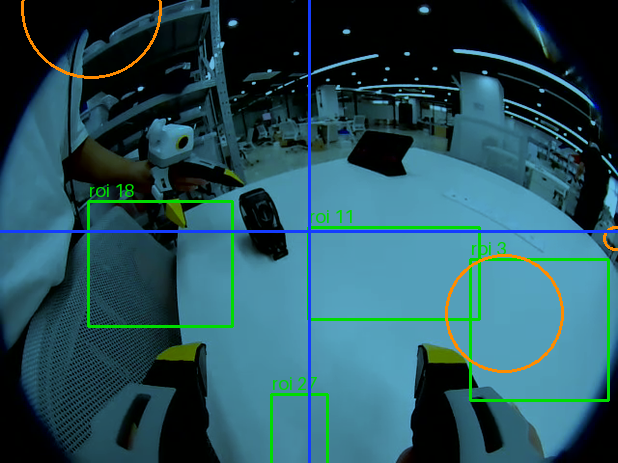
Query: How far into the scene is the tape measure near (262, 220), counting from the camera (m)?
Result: 0.277
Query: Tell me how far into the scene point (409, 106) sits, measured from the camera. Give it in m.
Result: 4.544
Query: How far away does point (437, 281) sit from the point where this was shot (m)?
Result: 0.219
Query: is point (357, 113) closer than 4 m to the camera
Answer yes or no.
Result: no
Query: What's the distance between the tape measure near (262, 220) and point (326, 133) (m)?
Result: 4.737
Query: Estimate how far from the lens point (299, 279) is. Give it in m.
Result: 0.253
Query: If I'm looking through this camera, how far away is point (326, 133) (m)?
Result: 4.240
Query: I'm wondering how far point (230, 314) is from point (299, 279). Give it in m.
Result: 0.097
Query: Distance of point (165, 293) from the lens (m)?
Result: 0.256
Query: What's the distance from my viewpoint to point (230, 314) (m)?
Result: 0.217
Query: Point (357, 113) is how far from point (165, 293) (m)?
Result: 6.509
